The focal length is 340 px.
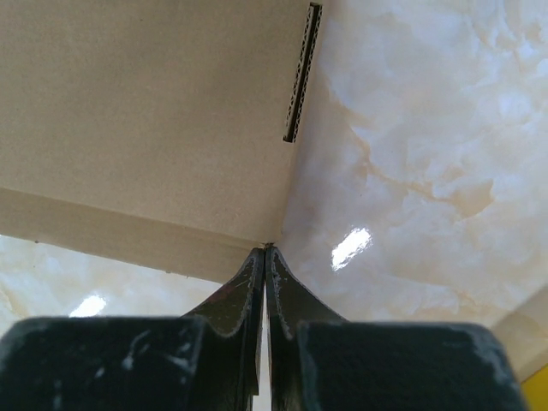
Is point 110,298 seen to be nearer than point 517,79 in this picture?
No

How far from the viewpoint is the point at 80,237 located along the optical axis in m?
0.17

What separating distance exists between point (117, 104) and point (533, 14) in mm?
187

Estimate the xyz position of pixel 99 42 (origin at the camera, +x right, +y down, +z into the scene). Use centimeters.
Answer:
(-8.0, -7.7, 15.3)

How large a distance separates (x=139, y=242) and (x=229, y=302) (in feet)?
0.32

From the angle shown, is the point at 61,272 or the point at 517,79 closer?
the point at 517,79

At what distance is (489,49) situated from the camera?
0.15 meters

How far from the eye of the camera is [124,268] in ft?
0.57

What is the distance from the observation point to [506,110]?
0.488ft

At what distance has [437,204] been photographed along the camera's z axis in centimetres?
15.7

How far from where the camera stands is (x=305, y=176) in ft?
0.52

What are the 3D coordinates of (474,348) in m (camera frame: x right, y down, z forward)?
(0.020, 0.014, 0.032)

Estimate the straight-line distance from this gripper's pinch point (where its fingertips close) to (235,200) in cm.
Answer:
2.7

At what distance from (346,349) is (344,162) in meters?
0.13

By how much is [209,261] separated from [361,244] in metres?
0.07

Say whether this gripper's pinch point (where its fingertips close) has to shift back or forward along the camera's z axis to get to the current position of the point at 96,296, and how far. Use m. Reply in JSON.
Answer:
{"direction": "forward", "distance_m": 0.027}

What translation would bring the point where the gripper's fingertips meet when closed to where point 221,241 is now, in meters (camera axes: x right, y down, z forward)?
(-0.021, -0.005, 0.011)

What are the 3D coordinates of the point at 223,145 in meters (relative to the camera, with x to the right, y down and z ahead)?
(-0.022, -0.027, 0.148)

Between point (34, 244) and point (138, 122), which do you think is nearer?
point (138, 122)

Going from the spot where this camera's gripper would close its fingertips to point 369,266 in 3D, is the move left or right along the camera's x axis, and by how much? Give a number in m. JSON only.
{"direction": "right", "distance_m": 0.050}

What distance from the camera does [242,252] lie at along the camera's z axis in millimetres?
161

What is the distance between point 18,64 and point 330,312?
0.587ft

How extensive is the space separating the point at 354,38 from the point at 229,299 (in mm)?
126

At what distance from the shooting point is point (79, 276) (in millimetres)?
175

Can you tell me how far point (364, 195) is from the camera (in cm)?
15.9
